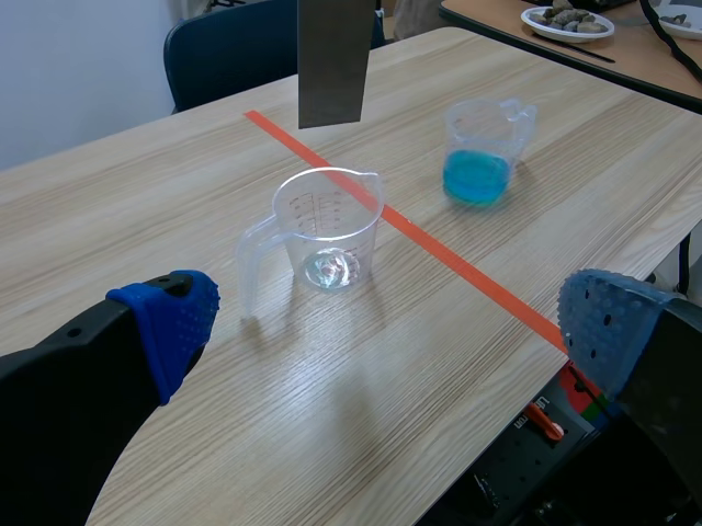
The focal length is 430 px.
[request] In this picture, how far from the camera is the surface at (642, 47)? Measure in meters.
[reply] ~0.821 m
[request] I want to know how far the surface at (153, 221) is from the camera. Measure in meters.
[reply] ~0.472 m
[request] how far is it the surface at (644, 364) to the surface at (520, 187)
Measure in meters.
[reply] ~0.475 m
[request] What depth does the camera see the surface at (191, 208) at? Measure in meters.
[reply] ~0.488 m
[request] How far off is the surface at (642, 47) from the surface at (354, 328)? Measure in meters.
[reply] ~0.855 m
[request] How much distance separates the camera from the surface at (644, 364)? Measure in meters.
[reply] ~0.087 m
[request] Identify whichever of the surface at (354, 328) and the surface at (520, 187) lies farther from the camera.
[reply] the surface at (520, 187)
